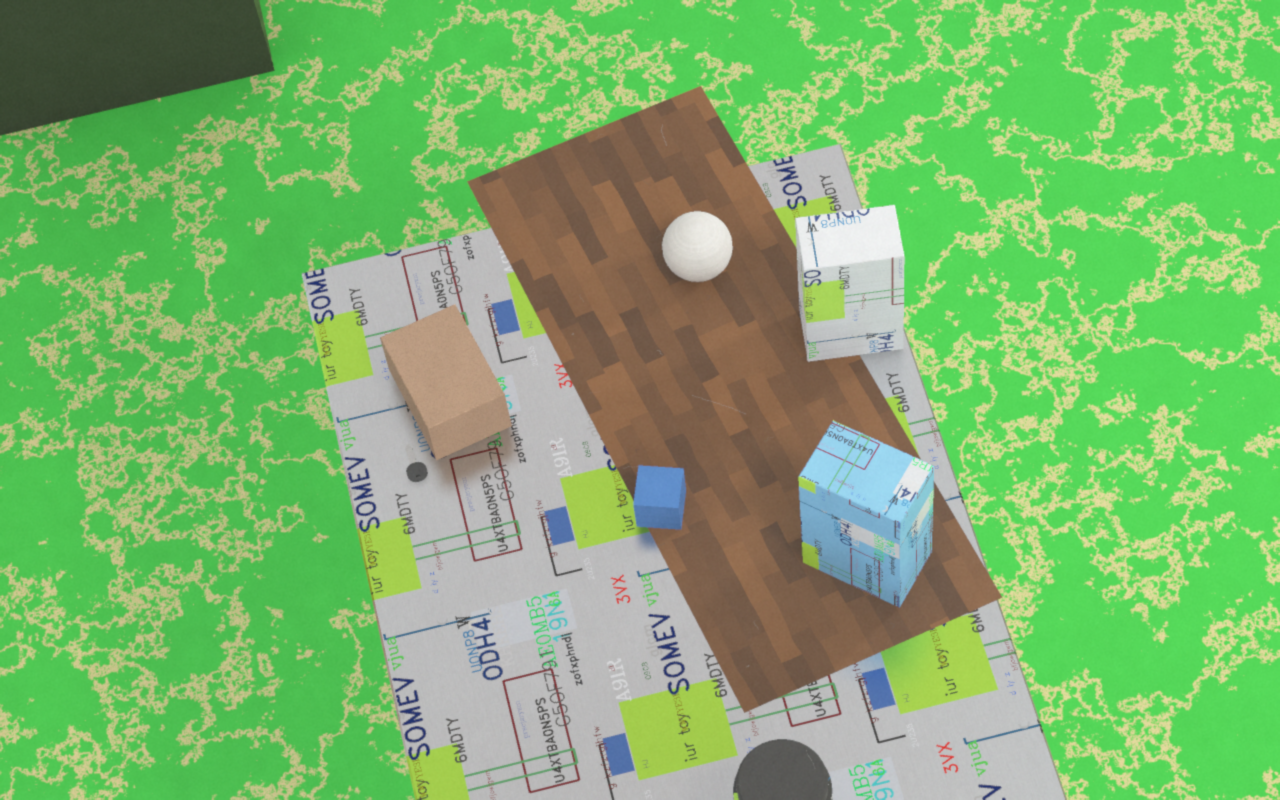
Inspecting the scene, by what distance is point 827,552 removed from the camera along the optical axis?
2.56 meters

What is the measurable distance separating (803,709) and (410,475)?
0.43 m

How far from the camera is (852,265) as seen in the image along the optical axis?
8.463 feet

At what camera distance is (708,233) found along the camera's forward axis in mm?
2717

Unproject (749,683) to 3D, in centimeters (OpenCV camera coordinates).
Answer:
(9.7, 25.0, 254.6)

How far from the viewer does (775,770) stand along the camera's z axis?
2.37 m

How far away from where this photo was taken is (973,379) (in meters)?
3.62

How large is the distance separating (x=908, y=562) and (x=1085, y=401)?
3.675ft

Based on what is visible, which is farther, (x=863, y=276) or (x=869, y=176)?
(x=869, y=176)

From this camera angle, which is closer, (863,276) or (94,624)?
(863,276)

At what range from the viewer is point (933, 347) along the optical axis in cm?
365.0

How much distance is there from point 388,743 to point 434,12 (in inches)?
43.21

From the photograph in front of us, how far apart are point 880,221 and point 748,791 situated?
55.1cm

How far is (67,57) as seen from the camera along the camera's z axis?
3.83 m

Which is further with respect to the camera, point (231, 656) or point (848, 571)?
point (231, 656)

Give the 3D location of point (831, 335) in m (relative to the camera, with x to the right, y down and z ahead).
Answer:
(0.178, -0.060, 2.676)

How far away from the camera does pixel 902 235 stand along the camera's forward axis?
12.271ft
